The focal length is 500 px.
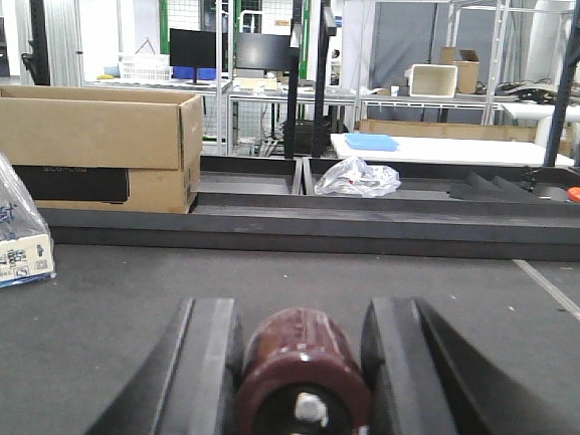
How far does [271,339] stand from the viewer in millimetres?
100

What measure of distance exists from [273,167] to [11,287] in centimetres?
101.5

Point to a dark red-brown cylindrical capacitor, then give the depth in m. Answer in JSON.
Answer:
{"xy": [302, 377], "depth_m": 0.092}

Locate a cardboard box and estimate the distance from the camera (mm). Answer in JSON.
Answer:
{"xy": [91, 141], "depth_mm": 960}

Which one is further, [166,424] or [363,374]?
[363,374]

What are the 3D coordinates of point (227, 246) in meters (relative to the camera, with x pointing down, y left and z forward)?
(0.059, 0.125, 1.007)

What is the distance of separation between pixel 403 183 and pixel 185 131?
958mm

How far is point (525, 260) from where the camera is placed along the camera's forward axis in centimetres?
101.3

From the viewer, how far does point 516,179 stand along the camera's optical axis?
177.6 cm

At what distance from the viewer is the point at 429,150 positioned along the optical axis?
2.130m

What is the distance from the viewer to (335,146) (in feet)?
6.948

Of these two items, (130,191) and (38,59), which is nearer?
(130,191)

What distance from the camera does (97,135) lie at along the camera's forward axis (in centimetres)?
95.7

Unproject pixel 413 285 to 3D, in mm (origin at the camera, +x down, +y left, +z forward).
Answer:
(122, -221, 890)

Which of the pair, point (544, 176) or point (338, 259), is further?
point (544, 176)

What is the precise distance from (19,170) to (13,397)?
526 mm

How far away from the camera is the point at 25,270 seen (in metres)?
0.848

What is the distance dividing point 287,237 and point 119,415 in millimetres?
933

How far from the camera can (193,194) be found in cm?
111.0
